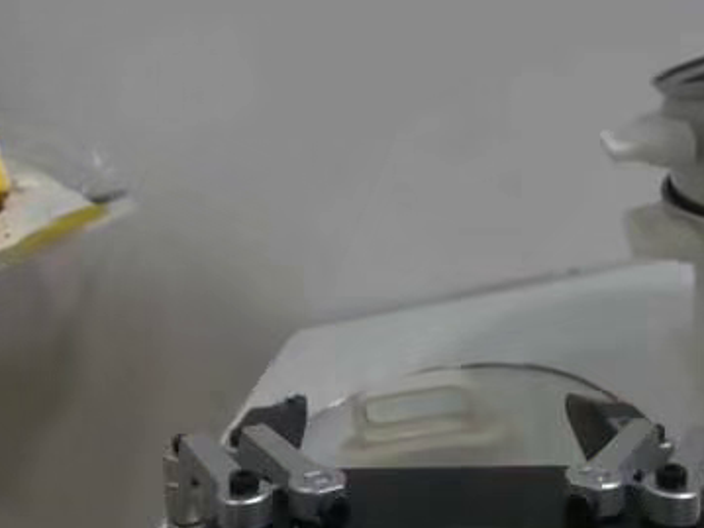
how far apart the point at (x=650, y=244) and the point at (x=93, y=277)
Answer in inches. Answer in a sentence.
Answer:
The actual distance between the point at (x=650, y=244) and the point at (x=93, y=277) is close to 26.6 inches.
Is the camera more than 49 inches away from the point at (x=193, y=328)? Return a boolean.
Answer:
false
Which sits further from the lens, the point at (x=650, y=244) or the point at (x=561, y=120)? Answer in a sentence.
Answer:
When the point at (x=561, y=120) and the point at (x=650, y=244) are compared by camera distance, the farther is the point at (x=561, y=120).
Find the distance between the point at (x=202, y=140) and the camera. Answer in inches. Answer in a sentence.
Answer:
The point at (x=202, y=140) lies at roughly 29.3 inches from the camera.
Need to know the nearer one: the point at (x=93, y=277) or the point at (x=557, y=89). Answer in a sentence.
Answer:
Between the point at (x=93, y=277) and the point at (x=557, y=89), the one closer to the camera is the point at (x=557, y=89).
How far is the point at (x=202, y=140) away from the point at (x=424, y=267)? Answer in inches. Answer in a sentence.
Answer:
The distance from the point at (x=202, y=140) to the point at (x=424, y=267) is 11.4 inches.
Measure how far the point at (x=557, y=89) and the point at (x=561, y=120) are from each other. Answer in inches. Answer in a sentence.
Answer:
As the crow flies, the point at (x=557, y=89) to the point at (x=561, y=120) is 1.3 inches.
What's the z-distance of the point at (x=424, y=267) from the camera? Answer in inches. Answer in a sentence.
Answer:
The camera is separated from the point at (x=424, y=267) by 29.3 inches.
